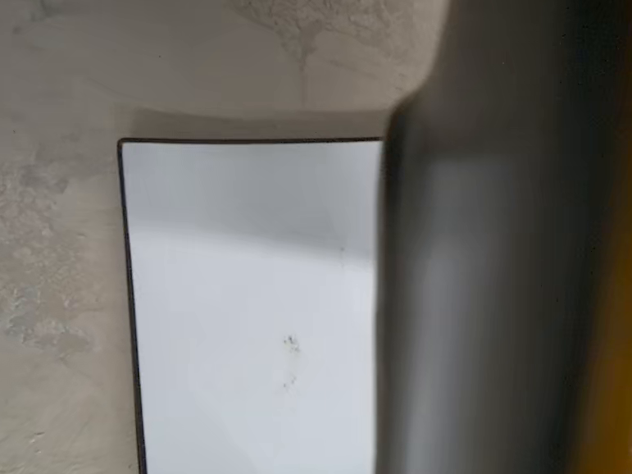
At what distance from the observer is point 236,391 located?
0.353 meters

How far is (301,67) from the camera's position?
0.420m

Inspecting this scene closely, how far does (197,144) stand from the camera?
14.68 inches

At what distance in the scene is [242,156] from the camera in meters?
0.381

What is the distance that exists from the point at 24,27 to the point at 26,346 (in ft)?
0.610

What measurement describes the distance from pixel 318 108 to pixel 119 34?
134mm

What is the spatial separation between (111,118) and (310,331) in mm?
180

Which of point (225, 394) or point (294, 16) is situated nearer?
point (225, 394)

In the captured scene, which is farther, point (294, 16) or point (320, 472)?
point (294, 16)

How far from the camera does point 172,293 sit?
1.205 feet

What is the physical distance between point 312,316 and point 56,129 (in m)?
0.191

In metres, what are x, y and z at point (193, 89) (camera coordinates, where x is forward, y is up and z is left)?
(0.404, 0.093, 0.078)

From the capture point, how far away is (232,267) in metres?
0.374

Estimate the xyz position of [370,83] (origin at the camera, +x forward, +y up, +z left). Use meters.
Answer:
(0.428, 0.110, -0.045)

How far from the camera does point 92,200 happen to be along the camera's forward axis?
1.246 ft

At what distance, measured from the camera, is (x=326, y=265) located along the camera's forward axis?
382 millimetres

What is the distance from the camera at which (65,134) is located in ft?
1.263

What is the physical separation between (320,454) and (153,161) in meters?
0.199

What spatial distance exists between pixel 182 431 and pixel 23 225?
0.149 meters

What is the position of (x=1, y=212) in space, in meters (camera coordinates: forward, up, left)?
(0.370, 0.012, 0.179)
